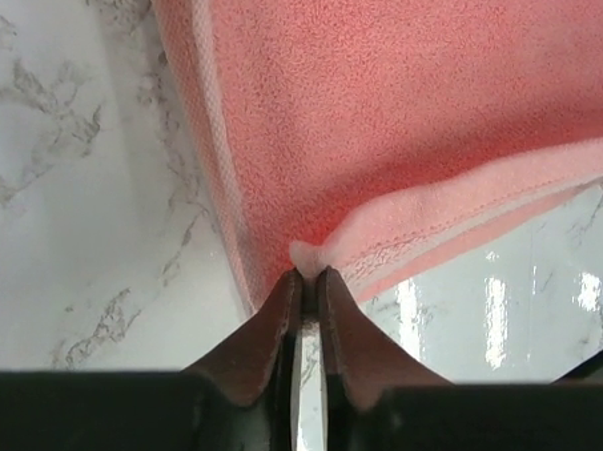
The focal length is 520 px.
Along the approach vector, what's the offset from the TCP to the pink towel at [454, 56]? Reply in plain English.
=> Moving straight along its axis, the tool tip reaches the level of the pink towel at [454, 56] after 8.5 cm.
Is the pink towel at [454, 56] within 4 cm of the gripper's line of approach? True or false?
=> False.
